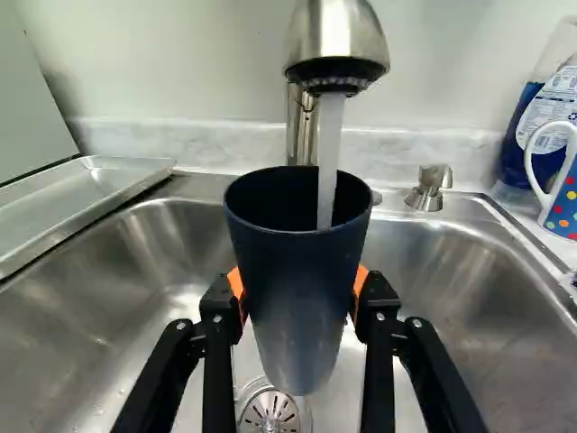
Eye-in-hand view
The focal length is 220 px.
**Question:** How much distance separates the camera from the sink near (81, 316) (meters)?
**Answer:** Somewhere near 0.279 meters.

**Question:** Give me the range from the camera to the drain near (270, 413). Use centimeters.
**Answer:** 30.2 centimeters.

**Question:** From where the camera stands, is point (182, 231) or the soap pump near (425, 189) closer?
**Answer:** Going with the soap pump near (425, 189).

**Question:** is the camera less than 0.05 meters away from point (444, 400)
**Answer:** no

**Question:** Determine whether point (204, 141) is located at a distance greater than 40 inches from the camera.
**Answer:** no

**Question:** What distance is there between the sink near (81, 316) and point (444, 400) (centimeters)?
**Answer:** 39.7 centimeters

